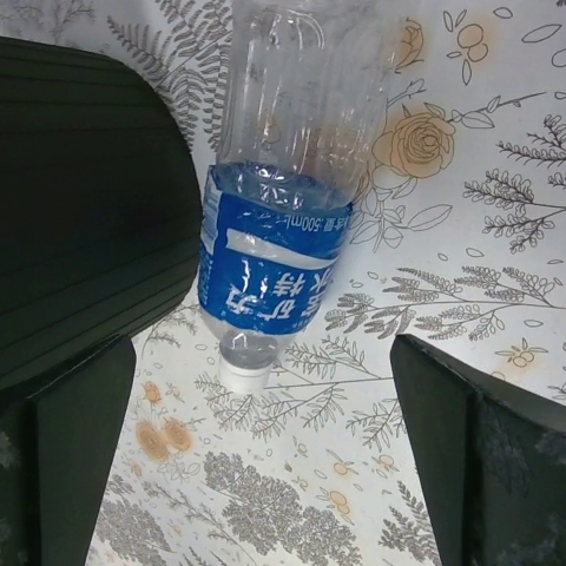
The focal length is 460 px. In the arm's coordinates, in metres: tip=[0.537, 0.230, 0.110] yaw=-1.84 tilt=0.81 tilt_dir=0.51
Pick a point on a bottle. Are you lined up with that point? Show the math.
Bottle: pixel (309, 61)
Where the gripper would land if lowered vertically: (381, 274)
Gap right in the image ≈ -0.039 m
Gap up in the image ≈ 0.096 m
Image right, in the arm's axes = (cos(yaw), sin(yaw)) = (cos(-1.84), sin(-1.84)) = (-0.266, -0.964)
Image up, in the arm's axes = (-sin(yaw), cos(yaw)) = (0.964, -0.266)
Move = gap right * image right + gap up * image up = -0.039 * (-0.266, -0.964) + 0.096 * (0.964, -0.266) = (0.103, 0.012) m
Target = tip + move = (0.537, 0.230) + (0.103, 0.012) = (0.640, 0.242) m
Distance to move = sqrt(0.103^2 + 0.012^2) = 0.104 m
Lined up (within 0.02 m)? 0.104 >= 0.02, so no
